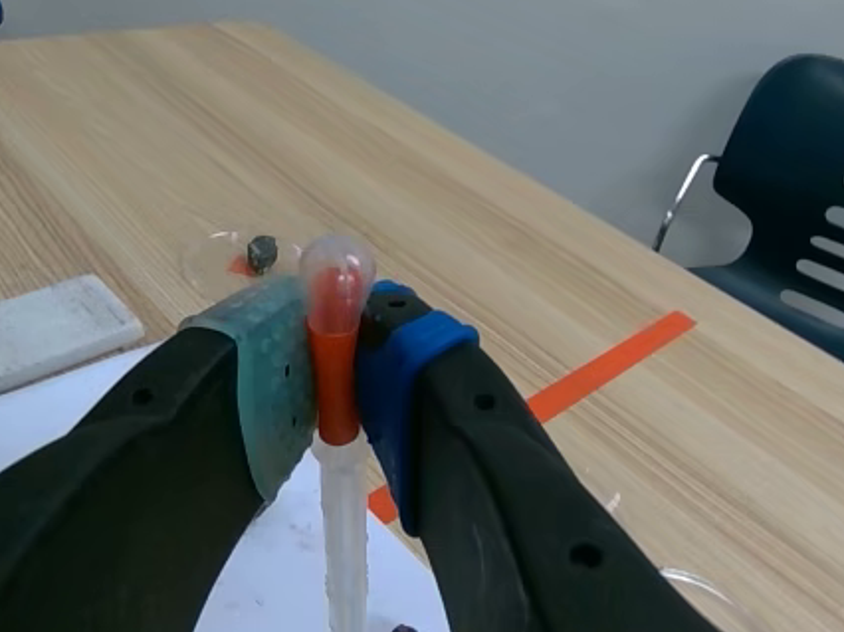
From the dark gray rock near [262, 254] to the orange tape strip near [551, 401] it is 21.7 centimetres.
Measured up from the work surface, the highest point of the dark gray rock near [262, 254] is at 2.1 centimetres.
